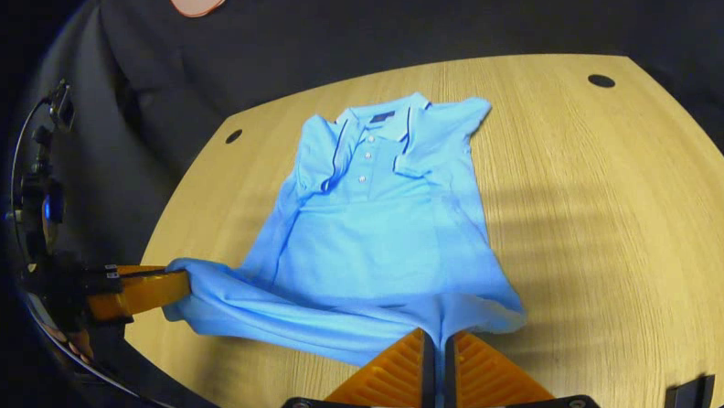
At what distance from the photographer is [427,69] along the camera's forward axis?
0.545 m

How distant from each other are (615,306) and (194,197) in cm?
72.6

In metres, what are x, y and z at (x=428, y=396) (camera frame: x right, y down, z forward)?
(0.018, 0.078, 0.081)

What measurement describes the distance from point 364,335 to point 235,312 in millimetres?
111

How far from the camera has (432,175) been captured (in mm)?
327

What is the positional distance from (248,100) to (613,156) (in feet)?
2.758

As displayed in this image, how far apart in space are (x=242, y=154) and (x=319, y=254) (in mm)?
391

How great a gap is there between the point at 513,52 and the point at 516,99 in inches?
7.87

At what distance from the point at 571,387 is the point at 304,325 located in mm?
216

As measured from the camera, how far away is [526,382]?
76mm

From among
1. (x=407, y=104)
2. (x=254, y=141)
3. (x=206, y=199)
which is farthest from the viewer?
(x=254, y=141)

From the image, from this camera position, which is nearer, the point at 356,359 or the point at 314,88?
the point at 356,359

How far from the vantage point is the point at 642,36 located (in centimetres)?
27.6

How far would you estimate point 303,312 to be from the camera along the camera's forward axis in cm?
19.9

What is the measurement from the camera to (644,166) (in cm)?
22.0

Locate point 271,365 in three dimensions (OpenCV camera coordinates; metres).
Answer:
(-0.109, 0.191, 0.260)

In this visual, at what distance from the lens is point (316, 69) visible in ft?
2.042

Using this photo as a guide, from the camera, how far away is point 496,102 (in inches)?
15.44

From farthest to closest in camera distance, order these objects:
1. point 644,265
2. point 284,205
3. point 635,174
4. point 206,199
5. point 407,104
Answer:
point 206,199
point 407,104
point 284,205
point 635,174
point 644,265

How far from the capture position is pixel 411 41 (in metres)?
0.503

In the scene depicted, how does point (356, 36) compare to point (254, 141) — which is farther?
point (254, 141)

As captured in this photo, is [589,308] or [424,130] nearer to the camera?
[589,308]

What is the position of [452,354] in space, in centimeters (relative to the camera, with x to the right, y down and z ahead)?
(3.6, 7.6, 10.8)
